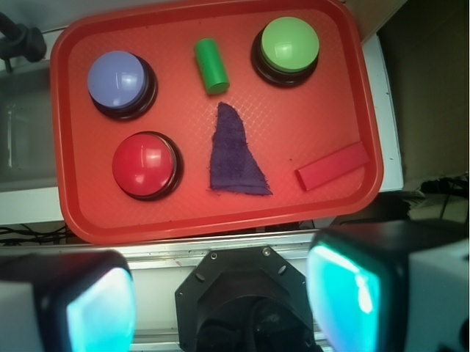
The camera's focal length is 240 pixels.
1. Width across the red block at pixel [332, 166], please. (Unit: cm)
3.0 cm
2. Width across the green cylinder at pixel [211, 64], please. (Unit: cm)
2.9 cm
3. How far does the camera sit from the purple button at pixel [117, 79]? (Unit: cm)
28.0 cm
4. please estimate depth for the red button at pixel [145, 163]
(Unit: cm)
27.7 cm
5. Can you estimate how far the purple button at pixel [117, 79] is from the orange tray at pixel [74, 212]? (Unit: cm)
17.2 cm
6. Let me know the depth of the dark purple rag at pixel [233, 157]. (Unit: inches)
11.4 in
